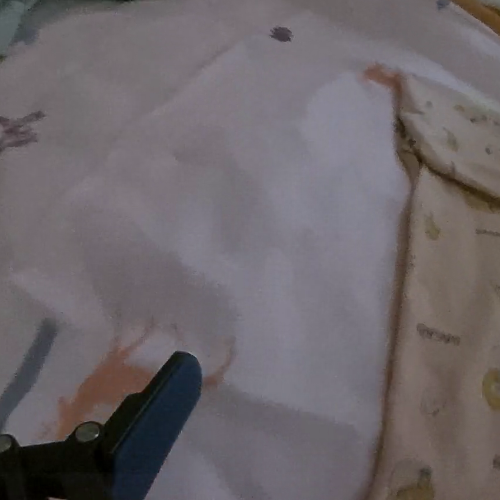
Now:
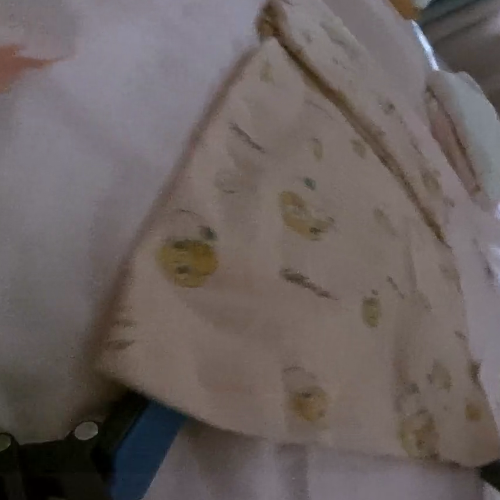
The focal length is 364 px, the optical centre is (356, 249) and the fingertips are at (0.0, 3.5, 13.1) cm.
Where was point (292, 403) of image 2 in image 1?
out of view
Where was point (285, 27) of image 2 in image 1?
[427, 152]
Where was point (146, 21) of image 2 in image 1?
[285, 249]
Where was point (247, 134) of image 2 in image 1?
[437, 329]
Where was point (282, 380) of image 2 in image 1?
out of view
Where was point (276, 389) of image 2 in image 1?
out of view
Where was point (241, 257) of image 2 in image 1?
[455, 474]
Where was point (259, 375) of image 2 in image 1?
out of view
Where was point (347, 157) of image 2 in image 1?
out of view
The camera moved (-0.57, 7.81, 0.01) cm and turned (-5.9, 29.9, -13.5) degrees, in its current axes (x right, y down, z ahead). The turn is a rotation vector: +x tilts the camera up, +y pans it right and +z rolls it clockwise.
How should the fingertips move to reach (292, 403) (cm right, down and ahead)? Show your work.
Match in image 1: out of view, so can't triangulate
Depth ≈ 12.0 cm
Right of the camera ≈ -2.3 cm
Down from the camera ≈ 5.5 cm
From the fingertips = (right, down, depth) - fingertips = (-2.3, 5.5, 12.0) - (0.0, 3.5, 13.1) = (-2.3, 2.0, -1.1) cm
Would the fingertips close on that exact spot? maybe
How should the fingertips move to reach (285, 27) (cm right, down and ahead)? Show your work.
Match in image 1: (427, 152)
Lens distortion: too large to triangulate
Depth ≈ 25.8 cm
Right of the camera ≈ -5.9 cm
Down from the camera ≈ -18.4 cm
From the fingertips = (right, down, depth) - fingertips = (-5.9, -18.4, 25.8) - (0.0, 3.5, 13.1) = (-5.9, -21.9, 12.7) cm
Would the fingertips close on that exact spot? no
